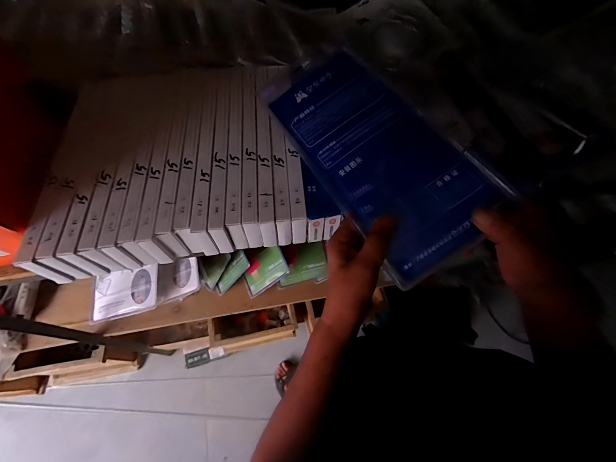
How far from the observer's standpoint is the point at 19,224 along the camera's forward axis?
0.324 m

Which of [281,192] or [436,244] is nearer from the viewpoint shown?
[436,244]

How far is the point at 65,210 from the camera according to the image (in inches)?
13.56

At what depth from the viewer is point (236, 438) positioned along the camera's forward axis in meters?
1.194

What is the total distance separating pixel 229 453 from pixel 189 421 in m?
0.218

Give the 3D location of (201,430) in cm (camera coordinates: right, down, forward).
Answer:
(-46.4, 86.4, 120.1)

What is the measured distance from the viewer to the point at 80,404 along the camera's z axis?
1197 millimetres

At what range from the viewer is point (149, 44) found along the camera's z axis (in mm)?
499

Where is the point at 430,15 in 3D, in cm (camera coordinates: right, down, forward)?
(28.4, -50.2, 64.7)

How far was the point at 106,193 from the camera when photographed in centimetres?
36.0

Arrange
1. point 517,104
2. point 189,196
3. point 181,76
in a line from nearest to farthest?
point 189,196 < point 181,76 < point 517,104

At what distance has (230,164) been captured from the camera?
0.393 metres

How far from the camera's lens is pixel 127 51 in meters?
0.484

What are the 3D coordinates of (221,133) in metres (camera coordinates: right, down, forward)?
(-0.132, -0.147, 0.420)

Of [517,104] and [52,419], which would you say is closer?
[517,104]

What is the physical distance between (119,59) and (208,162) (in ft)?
0.924

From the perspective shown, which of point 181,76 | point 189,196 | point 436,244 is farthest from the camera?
point 181,76

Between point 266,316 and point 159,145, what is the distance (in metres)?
0.913

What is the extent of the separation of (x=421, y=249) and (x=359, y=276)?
68 millimetres

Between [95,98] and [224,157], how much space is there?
0.241 metres

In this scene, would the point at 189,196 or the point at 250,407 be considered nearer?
the point at 189,196

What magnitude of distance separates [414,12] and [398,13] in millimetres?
37

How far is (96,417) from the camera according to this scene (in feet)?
3.952
